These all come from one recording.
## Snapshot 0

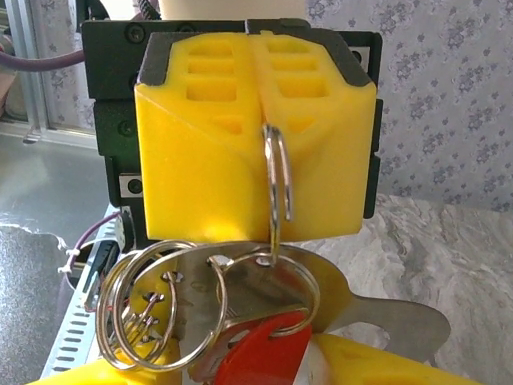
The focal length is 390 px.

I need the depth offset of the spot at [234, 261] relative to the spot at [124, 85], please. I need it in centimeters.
-5.6
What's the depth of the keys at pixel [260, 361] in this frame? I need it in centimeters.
8.5
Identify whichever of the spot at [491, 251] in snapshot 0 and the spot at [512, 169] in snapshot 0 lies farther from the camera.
spot at [512, 169] in snapshot 0
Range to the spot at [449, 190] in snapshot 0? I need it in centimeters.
83.8
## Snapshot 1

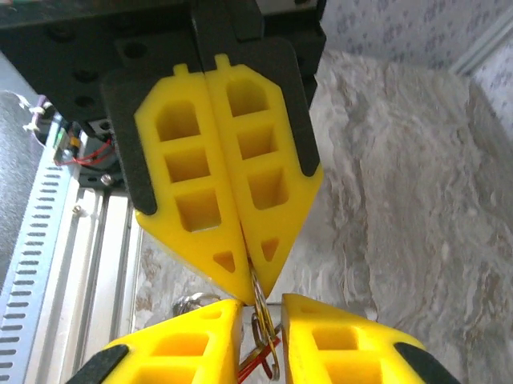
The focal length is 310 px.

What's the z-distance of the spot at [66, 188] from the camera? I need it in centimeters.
38.6
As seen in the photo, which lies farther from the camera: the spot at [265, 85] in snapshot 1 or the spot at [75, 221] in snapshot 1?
spot at [75, 221] in snapshot 1
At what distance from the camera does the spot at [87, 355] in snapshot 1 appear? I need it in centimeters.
31.3
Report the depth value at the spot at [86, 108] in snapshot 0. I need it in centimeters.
69.6
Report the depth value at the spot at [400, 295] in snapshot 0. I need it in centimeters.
56.8
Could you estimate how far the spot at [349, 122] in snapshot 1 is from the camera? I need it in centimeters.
56.5
